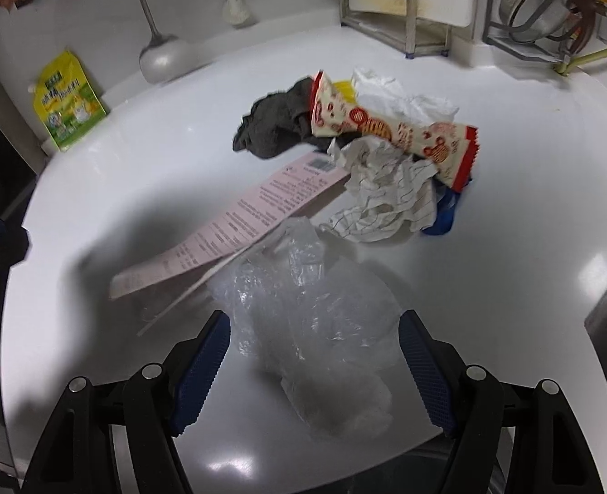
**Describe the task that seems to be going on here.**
The gripper seems to be clearing trash off a white countertop.

**In this picture, how far from the camera is the spot at (165, 184)? [meters]**
0.238m

**Depth of the spot at (421, 345) from the viewer? [meters]**
0.087m

**Distance of the white countertop @ (517, 213) from the lens? [meters]**
0.167m

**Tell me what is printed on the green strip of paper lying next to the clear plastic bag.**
The printed strip of paper next to the clear plastic is pink, not green.

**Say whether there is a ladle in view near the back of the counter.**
Yes, a metal ladle is visible near the back of the counter.

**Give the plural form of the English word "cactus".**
Cacti or cactuses

**camera-to-long pink printed receipt @ (231, 222) minus camera-to-red-and-cream snack wrapper @ (386, 131)? [meters]**
0.042m

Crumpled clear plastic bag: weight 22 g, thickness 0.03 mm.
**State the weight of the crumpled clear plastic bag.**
22 g

